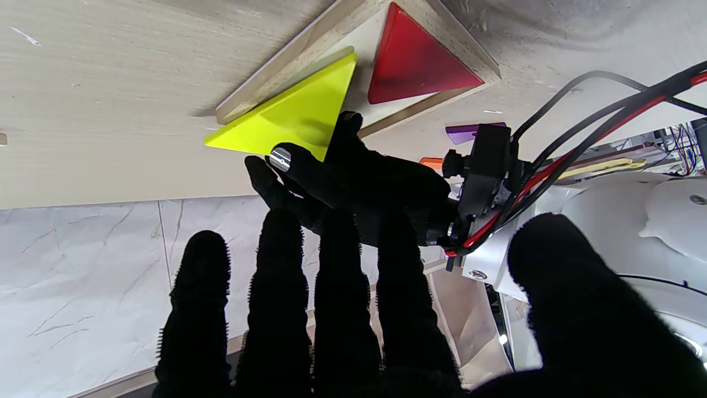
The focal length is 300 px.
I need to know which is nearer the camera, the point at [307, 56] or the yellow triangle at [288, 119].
point at [307, 56]
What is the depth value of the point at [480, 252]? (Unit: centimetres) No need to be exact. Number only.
20
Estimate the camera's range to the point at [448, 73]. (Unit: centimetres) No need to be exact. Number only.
21
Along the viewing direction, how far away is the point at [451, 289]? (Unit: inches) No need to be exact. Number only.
41
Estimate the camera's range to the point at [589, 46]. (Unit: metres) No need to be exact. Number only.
0.24
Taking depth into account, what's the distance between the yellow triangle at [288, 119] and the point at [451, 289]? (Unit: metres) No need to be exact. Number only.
0.99
